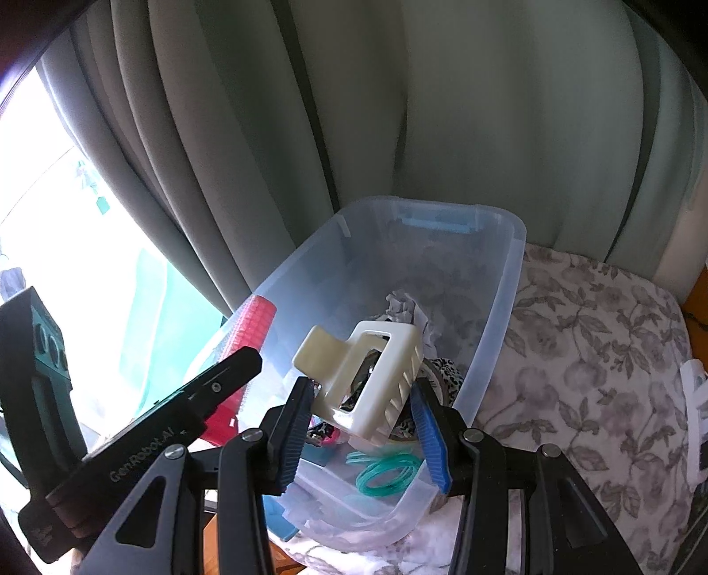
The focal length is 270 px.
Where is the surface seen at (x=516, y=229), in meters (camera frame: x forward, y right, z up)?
(0.223, 0.150, 0.072)

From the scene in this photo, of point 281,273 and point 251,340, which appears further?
point 281,273

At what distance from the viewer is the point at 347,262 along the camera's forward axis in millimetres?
350

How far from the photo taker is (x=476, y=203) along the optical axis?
0.416m

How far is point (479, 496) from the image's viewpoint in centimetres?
5.1

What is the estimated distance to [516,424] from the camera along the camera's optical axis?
248mm

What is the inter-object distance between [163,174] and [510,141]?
438mm

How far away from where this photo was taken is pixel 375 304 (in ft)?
1.324

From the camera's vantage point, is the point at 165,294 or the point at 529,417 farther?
the point at 165,294

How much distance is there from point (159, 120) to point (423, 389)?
326 mm

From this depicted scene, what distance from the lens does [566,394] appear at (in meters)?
0.247

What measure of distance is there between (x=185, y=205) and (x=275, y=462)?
27.7 centimetres

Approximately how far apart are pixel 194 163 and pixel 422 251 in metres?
0.285

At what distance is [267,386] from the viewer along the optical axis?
0.923 feet

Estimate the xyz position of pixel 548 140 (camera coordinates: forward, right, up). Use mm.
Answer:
(263, 267, 231)

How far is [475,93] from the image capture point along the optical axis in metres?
0.261

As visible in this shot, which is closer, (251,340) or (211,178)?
(251,340)

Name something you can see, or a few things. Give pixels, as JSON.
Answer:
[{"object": "clear bin", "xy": [505, 283]}]
